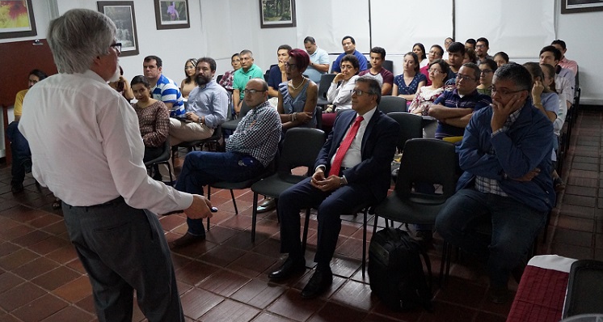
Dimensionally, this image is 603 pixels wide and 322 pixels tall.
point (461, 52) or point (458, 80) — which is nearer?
point (458, 80)

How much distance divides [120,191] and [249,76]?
15.5 feet

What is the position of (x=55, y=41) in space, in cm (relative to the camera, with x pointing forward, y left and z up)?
(159, 79, 38)

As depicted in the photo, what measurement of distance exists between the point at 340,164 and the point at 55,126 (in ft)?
6.36

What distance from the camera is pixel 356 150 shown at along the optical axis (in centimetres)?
323

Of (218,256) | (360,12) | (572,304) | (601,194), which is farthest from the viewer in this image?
(360,12)

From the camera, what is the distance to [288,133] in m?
3.62

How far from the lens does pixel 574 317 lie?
815 millimetres

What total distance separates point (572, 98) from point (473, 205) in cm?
369

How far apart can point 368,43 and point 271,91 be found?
3245 millimetres

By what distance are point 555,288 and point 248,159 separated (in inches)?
102

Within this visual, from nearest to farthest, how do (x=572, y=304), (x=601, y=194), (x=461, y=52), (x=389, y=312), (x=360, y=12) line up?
(x=572, y=304) → (x=389, y=312) → (x=601, y=194) → (x=461, y=52) → (x=360, y=12)

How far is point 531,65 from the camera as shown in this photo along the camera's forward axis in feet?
12.3

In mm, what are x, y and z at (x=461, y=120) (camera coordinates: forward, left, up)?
(3453, -1111, 283)

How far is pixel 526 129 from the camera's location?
267 cm

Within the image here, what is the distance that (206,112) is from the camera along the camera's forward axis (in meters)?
5.22

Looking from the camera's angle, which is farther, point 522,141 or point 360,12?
point 360,12

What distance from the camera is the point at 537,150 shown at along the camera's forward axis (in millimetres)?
2629

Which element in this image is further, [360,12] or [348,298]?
[360,12]

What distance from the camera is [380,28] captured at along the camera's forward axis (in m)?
8.54

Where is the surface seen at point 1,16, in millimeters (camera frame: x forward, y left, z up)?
(6060, 3646, 1752)

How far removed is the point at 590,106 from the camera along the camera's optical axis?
25.0 ft

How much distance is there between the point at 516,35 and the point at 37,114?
736 cm
